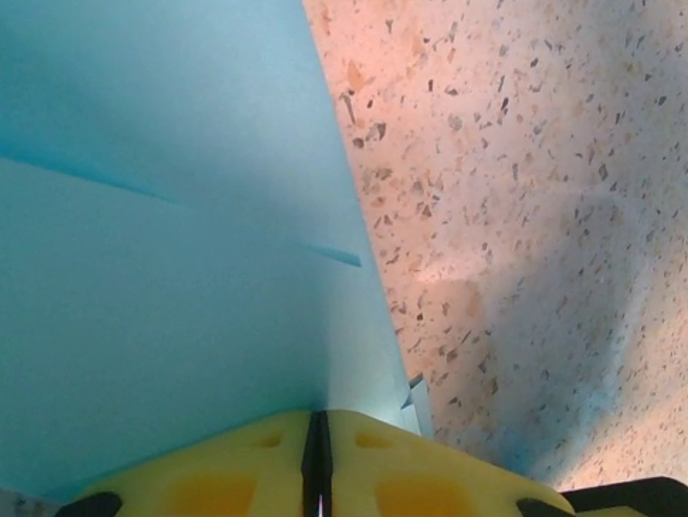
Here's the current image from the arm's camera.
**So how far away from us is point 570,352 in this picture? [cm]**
~15.1 cm

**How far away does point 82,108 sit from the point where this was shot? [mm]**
~56 mm

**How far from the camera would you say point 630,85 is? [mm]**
~130 mm

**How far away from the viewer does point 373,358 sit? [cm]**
~9.8 cm

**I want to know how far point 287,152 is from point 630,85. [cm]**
~9.6 cm

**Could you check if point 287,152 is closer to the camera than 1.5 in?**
No

